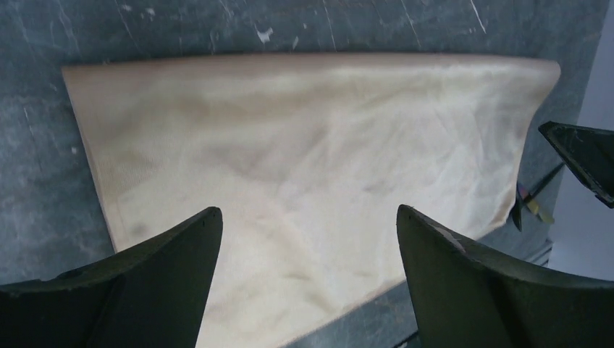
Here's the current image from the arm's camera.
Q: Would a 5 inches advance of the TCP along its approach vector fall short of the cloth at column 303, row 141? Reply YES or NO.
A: NO.
